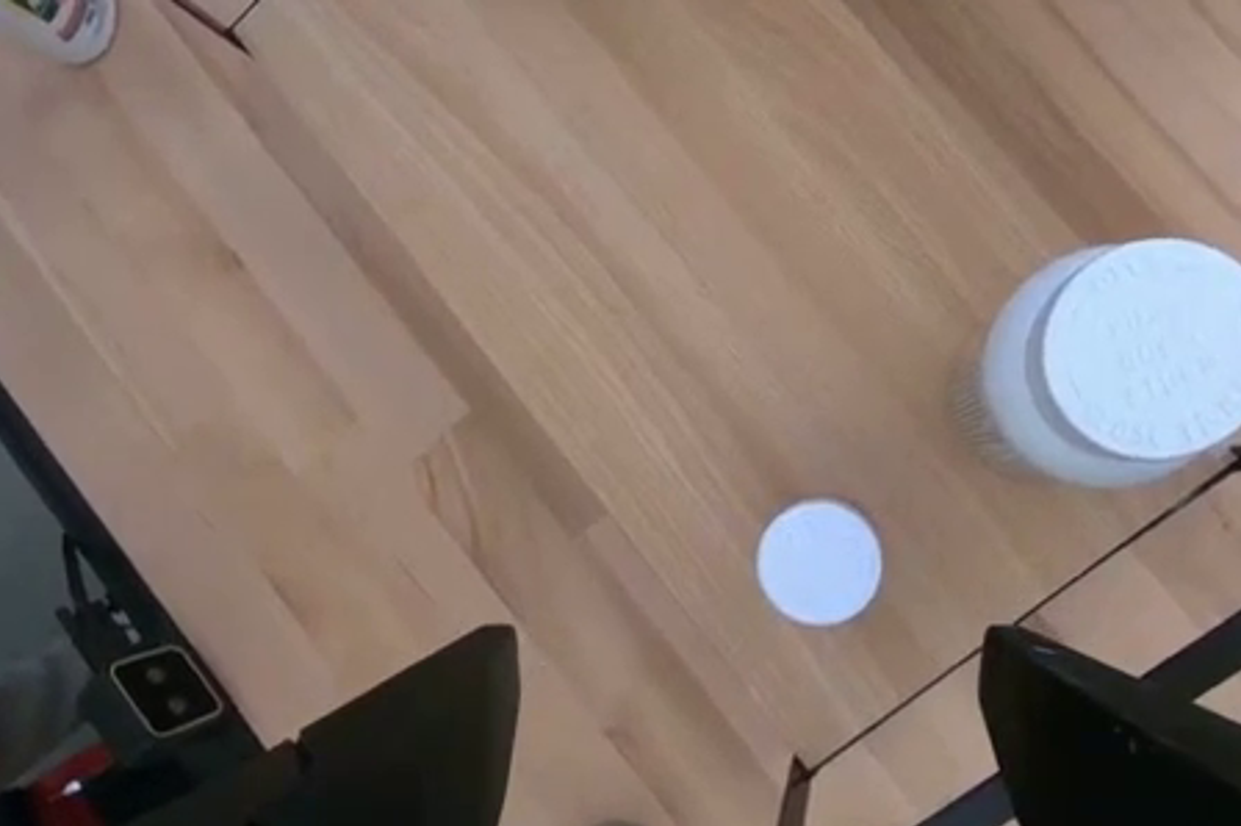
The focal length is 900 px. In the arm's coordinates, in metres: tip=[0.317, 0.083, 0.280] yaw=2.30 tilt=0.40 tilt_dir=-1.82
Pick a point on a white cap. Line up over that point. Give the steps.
White cap: pixel (821, 564)
Spot straight below the gripper: (841, 554)
Offset right in the image ≈ -0.005 m
Offset up in the image ≈ -0.003 m
Image right, in the arm's axes = (cos(yaw), sin(yaw)) = (cos(2.30), sin(2.30)) = (-0.666, 0.746)
Image up, in the arm's axes = (-sin(yaw), cos(yaw)) = (-0.746, -0.666)
Move = offset right * image right + offset up * image up = -0.005 * (-0.666, 0.746) + (-0.003) * (-0.746, -0.666) = (0.006, -0.002) m
Target = tip + move = (0.317, 0.083) + (0.006, -0.002) = (0.323, 0.081) m
Length of the move = sqrt(0.006^2 + (-0.002)^2) = 0.006 m
Lined up already (within 0.02 m)? 0.006 < 0.02, so yes
